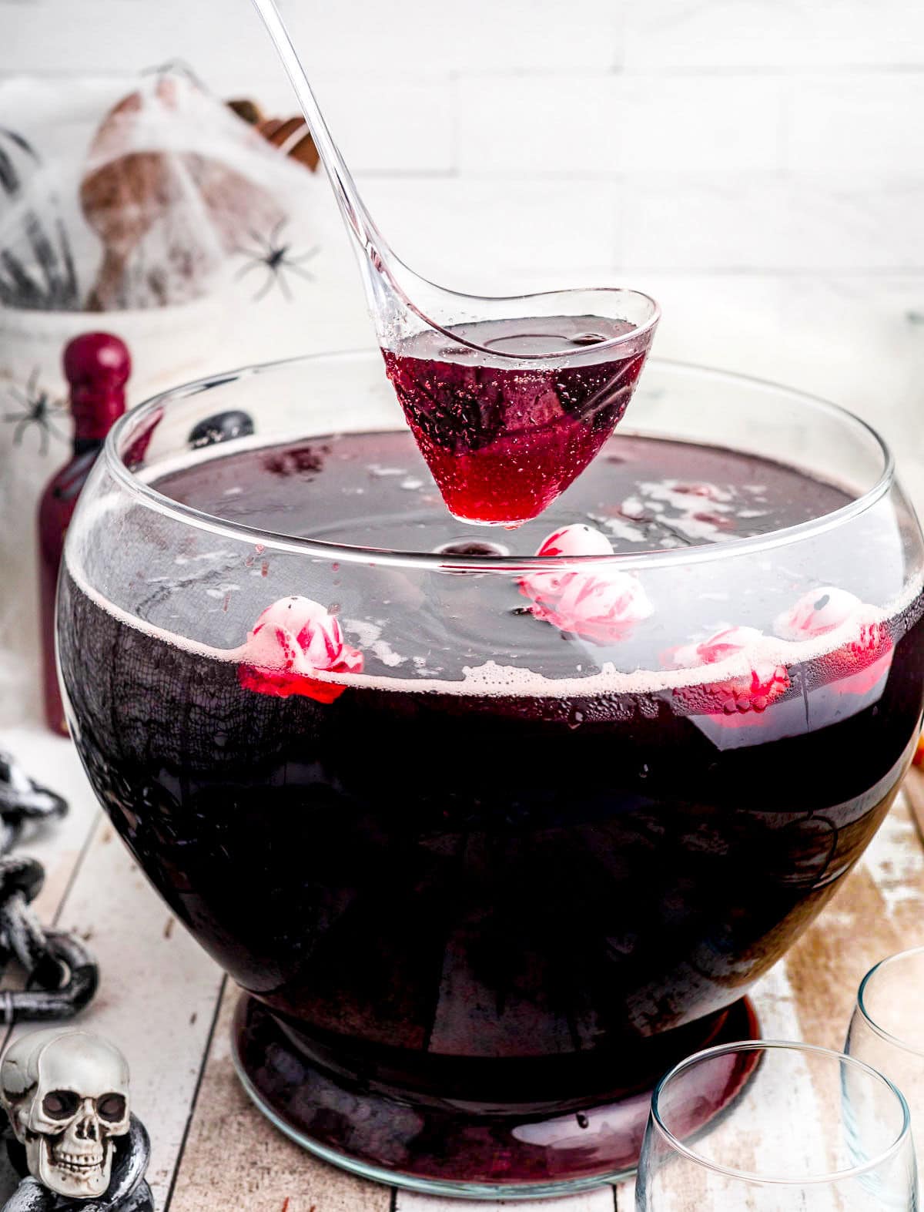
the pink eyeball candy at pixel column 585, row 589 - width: 3.4 centimetres.
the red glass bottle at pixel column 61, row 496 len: 17.0 centimetres.
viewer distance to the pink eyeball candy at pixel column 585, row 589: 62.8 centimetres.
